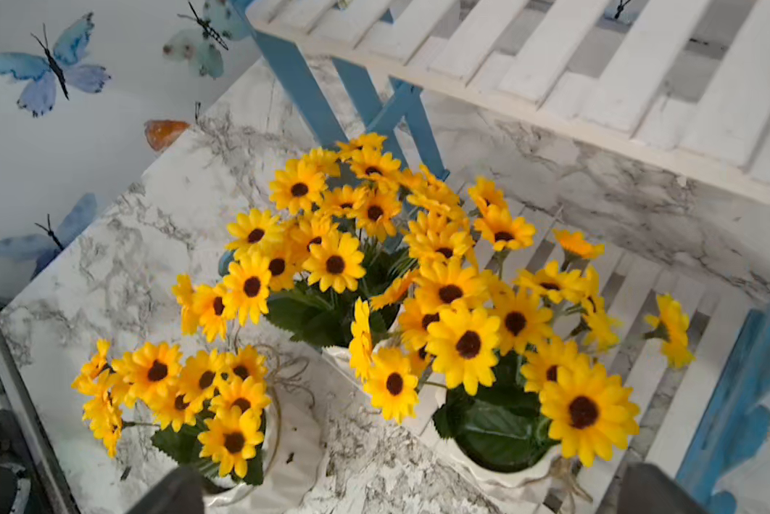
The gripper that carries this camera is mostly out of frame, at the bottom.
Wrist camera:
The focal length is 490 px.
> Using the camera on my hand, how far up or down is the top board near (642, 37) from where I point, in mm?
65 millimeters up.
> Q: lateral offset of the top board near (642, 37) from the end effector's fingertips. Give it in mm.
83 millimeters right.
